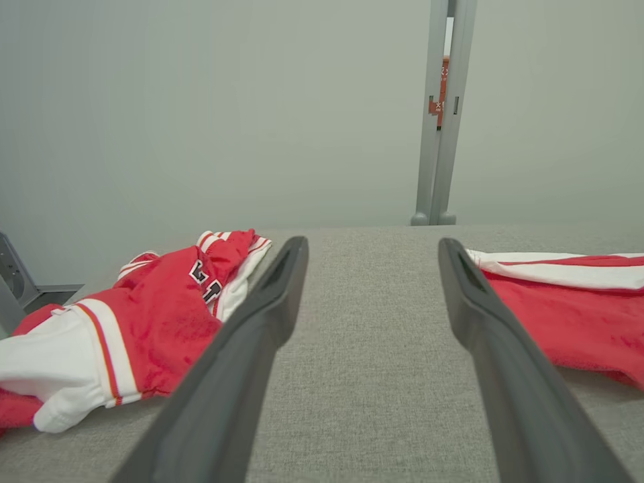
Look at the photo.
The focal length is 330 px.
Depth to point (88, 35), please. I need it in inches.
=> approx. 23.6 inches
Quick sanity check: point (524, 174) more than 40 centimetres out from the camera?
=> yep
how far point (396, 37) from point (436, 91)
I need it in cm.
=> approx. 12.6 centimetres
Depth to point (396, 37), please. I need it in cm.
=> approx. 57.2 centimetres
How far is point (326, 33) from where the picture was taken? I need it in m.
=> approx. 0.577 metres
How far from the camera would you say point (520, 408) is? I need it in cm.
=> approx. 5.3 centimetres
